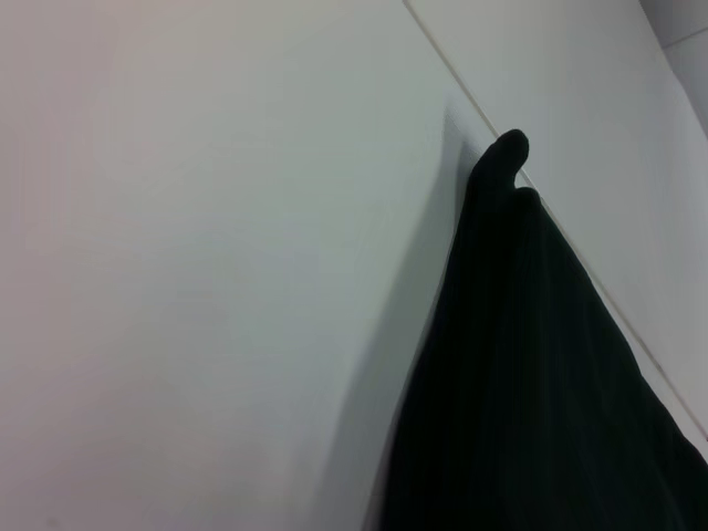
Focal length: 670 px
range offset the spot at 645,227 behind the spot at 412,24 = 23.8 cm
closer one (the spot at 100,333, the spot at 383,81) = the spot at 100,333
the spot at 254,183 distance from lens = 19.8 cm
3D dist the spot at 412,24 to the spot at 100,333 = 22.6 cm
the spot at 372,497 depth from viewpoint = 20.2 cm
range the spot at 372,497 to the spot at 502,435 = 4.6 cm
